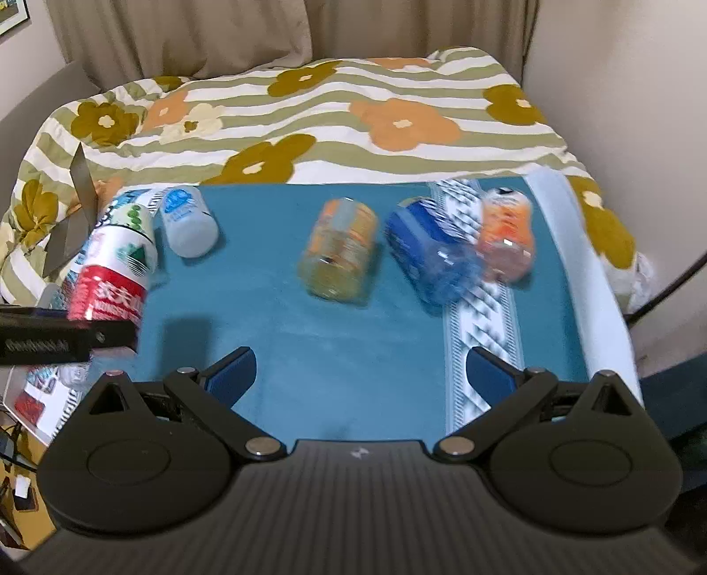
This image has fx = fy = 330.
How far from the camera would you say the surface at (104,229) is? Use mm. -> 191
For this photo, is the surface at (345,484) or the surface at (340,244) closer to the camera? -> surface at (345,484)
closer one? the surface at (424,22) / the surface at (473,278) -> surface at (473,278)
The surface at (116,469) is it farther from camera than the surface at (369,189)? Reply YES or NO. -> NO
Can you measure the surface at (369,189) to the surface at (424,22)? Use mm. -> 1224
